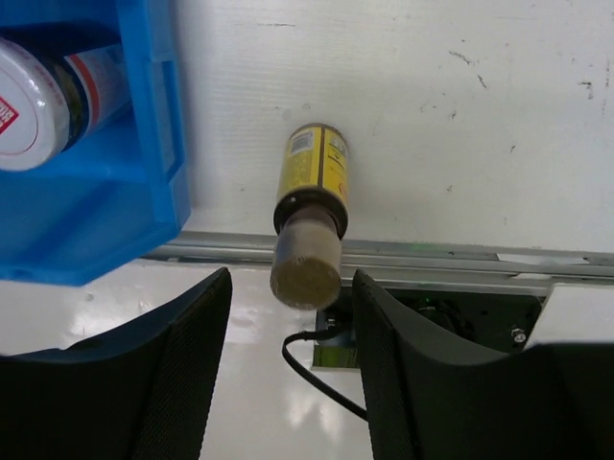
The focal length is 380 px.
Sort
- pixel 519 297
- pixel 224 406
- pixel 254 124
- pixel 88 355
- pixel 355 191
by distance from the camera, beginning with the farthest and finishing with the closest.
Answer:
pixel 224 406, pixel 519 297, pixel 355 191, pixel 254 124, pixel 88 355

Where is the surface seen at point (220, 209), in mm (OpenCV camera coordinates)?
(-70, -21, 304)

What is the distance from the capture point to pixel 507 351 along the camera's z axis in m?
0.360

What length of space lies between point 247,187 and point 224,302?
17.0 centimetres

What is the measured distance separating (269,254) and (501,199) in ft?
0.626

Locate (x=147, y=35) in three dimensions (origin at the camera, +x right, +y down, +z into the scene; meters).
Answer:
(-0.080, -0.100, 0.186)

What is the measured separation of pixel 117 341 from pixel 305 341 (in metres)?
0.312

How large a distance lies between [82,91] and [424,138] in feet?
0.691

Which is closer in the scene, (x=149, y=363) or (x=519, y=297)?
(x=149, y=363)

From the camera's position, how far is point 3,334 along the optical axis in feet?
1.291

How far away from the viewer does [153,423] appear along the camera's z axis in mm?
74

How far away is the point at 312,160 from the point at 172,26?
0.426 feet

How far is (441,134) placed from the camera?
0.263 m

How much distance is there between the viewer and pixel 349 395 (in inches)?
16.49

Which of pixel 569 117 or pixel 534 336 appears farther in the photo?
pixel 534 336

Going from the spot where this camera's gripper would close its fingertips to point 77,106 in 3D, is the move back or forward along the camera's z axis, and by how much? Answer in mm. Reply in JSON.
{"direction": "forward", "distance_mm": 34}

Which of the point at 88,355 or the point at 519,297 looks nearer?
the point at 88,355

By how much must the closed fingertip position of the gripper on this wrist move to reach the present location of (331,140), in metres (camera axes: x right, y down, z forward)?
(0.022, -0.077, 0.088)

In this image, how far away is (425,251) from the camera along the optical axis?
0.318 m

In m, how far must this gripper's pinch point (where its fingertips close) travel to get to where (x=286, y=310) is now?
0.209

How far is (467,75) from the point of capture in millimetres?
241

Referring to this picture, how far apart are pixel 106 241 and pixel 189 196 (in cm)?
6.7

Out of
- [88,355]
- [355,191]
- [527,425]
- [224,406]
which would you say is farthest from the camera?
[224,406]

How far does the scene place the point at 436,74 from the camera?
0.794 feet

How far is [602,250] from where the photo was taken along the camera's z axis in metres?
0.306

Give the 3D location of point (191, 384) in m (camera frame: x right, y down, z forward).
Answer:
(-0.030, 0.039, 0.097)

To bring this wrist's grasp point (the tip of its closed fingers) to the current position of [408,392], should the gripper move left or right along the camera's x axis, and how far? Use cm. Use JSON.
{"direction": "right", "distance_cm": 2.5}
